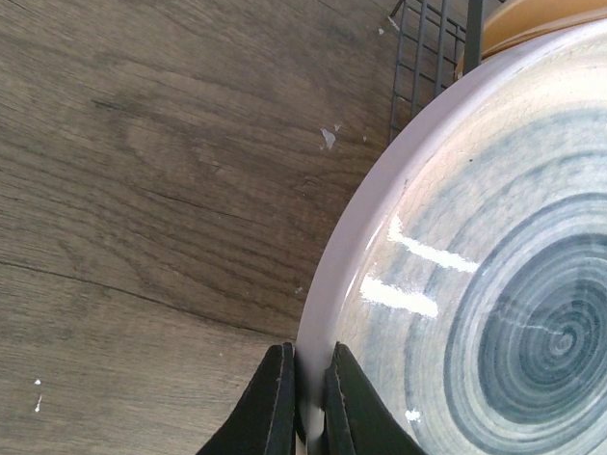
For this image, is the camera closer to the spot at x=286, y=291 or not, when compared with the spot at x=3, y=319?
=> no
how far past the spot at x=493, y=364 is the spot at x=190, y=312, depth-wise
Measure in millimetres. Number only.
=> 106
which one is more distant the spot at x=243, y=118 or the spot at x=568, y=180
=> spot at x=243, y=118
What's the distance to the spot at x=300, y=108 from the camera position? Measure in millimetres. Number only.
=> 274
